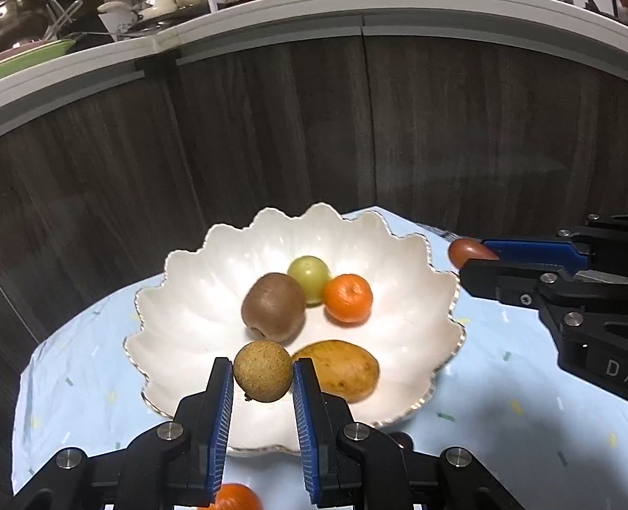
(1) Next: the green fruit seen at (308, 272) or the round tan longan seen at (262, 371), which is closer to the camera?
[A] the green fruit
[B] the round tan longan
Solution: B
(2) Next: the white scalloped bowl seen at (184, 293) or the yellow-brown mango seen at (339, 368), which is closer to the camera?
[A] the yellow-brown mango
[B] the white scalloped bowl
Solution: A
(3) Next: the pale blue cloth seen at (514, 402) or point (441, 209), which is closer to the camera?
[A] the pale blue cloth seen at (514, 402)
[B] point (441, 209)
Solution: A
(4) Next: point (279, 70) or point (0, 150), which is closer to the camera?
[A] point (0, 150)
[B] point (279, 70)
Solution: A
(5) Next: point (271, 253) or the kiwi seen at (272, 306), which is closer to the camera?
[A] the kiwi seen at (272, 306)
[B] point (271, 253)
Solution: A
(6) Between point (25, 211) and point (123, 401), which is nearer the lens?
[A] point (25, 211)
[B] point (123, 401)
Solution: B
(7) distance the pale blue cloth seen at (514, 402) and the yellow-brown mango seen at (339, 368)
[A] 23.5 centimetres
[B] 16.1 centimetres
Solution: B
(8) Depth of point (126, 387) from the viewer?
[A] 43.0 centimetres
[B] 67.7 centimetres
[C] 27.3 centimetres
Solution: C
